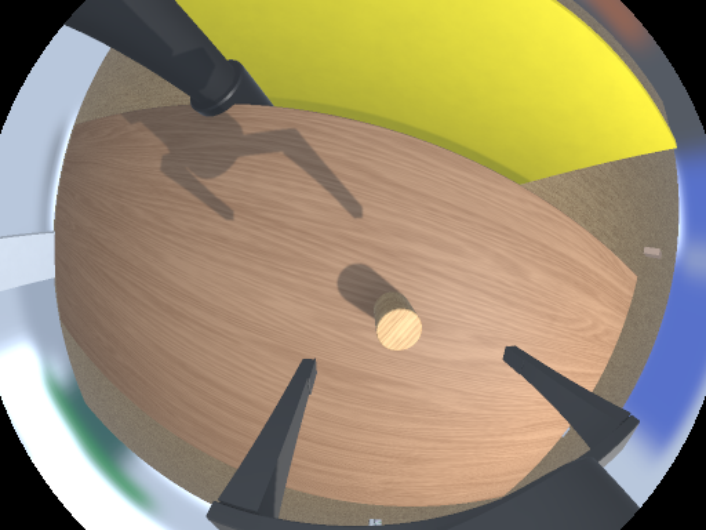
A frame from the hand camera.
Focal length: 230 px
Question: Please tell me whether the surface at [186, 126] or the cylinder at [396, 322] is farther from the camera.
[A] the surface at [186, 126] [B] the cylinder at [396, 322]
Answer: A

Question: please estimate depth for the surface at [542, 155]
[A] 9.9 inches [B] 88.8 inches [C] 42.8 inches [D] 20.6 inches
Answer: D

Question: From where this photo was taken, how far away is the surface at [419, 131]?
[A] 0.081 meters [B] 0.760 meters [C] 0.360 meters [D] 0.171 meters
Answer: B

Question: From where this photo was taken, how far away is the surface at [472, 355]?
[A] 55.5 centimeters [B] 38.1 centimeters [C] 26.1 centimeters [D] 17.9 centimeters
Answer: C

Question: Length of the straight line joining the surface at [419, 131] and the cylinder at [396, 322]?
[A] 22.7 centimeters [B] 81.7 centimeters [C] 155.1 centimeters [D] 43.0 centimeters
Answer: B

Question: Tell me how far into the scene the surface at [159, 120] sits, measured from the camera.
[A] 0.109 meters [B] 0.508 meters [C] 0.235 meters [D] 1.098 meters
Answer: C

